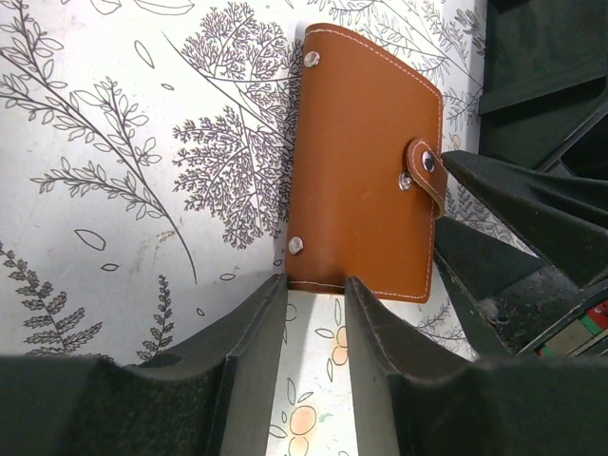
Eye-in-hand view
Prompt: Estimate how far the point at x=172, y=119 lies from the point at x=452, y=146 in the physical scene. Round it. Reply in plain English.
Response: The distance separating the point at x=452, y=146 and the point at x=172, y=119 is roughly 0.17 metres.

Prompt: Distance of the point at x=103, y=85 from camera < 0.06 metres? (yes/no)
Response: No

Prompt: Tell me the distance from the viewpoint to the point at x=172, y=119. Round it. Reply in plain English.
Response: Along the camera's viewing axis, the point at x=172, y=119 is 0.13 metres out.

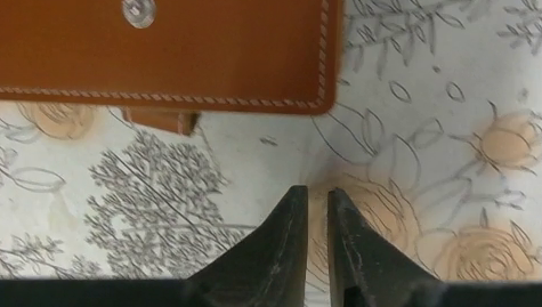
Prompt: Estimate how far the point at x=42, y=185 lies from the point at x=224, y=229 in the physical scene. Round it. Reply in plain English.
Response: The distance separating the point at x=224, y=229 and the point at x=42, y=185 is roughly 0.07 metres.

Prompt: Distance of the point at x=224, y=229 from camera < 0.3 metres? (yes/no)
Response: Yes

Prompt: Tell me the distance from the viewpoint to the point at x=490, y=73. Round it. Reply in plain English.
Response: Along the camera's viewing axis, the point at x=490, y=73 is 0.13 metres out.

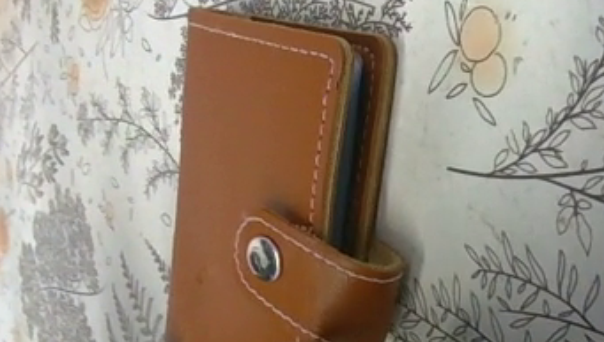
Prompt: Estimate how far the point at x=186, y=316 lies from the point at x=263, y=156 in the physical scene. Round it. Reply in plain English.
Response: The distance separating the point at x=263, y=156 and the point at x=186, y=316 is roughly 0.06 metres.

Prompt: Distance of the point at x=447, y=259 from camera < 0.08 metres? (yes/no)
Response: No

Prompt: Tell me the distance from the viewpoint to the point at x=317, y=36. Round it. Reply in plain English.
Response: Along the camera's viewing axis, the point at x=317, y=36 is 0.16 metres out.

